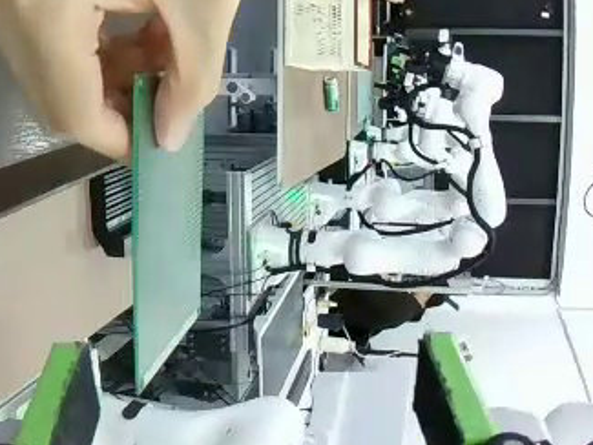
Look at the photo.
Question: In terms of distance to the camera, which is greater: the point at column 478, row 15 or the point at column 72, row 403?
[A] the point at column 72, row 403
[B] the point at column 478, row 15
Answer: B

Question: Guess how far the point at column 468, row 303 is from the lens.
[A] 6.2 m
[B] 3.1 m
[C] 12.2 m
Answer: A

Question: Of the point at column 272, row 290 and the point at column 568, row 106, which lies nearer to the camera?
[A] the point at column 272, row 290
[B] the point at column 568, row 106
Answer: A

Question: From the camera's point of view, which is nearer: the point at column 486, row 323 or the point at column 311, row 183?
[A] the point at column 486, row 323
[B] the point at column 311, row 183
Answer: B

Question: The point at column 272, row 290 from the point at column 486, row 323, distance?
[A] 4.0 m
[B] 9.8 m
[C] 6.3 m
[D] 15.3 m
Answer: A

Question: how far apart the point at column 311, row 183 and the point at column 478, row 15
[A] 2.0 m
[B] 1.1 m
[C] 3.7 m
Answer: C

